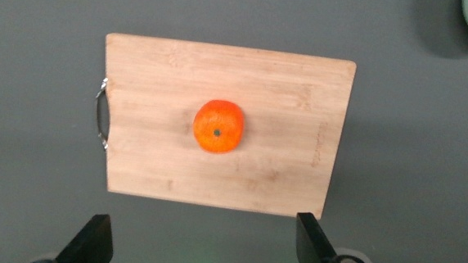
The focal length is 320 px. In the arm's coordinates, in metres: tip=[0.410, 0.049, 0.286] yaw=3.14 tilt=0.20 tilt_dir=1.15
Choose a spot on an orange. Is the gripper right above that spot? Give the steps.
Orange: pixel (219, 119)
Spot straight below the gripper: (232, 111)
Offset right in the image ≈ -0.015 m
Offset up in the image ≈ -0.006 m
Image right, in the arm's axes = (cos(yaw), sin(yaw)) = (cos(3.14), sin(3.14)) = (-1.000, 0.002)
Image up, in the arm's axes = (-sin(yaw), cos(yaw)) = (-0.002, -1.000)
Move = offset right × image right + offset up × image up = -0.015 × (-1.000, 0.002) + (-0.006) × (-0.002, -1.000) = (0.015, 0.006) m
Goal = tip + move = (0.410, 0.049) + (0.015, 0.006) = (0.425, 0.055) m
Length of the move = √(0.015² + 0.006²) = 0.016 m
Lined up (within 0.02 m)? 0.016 < 0.02, so yes
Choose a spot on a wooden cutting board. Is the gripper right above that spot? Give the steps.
Wooden cutting board: pixel (292, 96)
Spot straight below the gripper: (232, 111)
Offset right in the image ≈ 0.078 m
Offset up in the image ≈ 0.011 m
Image right, in the arm's axes = (cos(yaw), sin(yaw)) = (cos(3.14), sin(3.14)) = (-1.000, 0.002)
Image up, in the arm's axes = (-sin(yaw), cos(yaw)) = (-0.002, -1.000)
Move = offset right × image right + offset up × image up = 0.078 × (-1.000, 0.002) + 0.011 × (-0.002, -1.000) = (-0.078, -0.011) m
Goal = tip + move = (0.410, 0.049) + (-0.078, -0.011) = (0.332, 0.038) m
Length of the move = √((-0.078)² + (-0.011)²) = 0.079 m
Lined up (within 0.02 m)? 0.079 ≥ 0.02, so no
